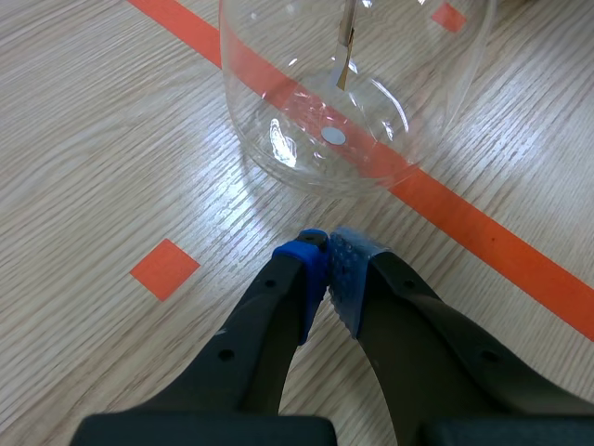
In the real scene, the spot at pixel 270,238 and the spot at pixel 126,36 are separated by 149 millimetres, point to point.
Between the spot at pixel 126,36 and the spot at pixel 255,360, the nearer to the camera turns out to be the spot at pixel 255,360.
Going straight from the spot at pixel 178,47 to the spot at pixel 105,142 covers 70 millimetres.
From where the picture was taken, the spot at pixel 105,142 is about 172 millimetres away.
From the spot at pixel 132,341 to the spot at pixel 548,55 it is 255 millimetres.
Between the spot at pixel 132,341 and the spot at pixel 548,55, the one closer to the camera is the spot at pixel 132,341.
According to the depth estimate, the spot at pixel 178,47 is 200 millimetres from the camera.
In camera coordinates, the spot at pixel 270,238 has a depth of 153 millimetres.
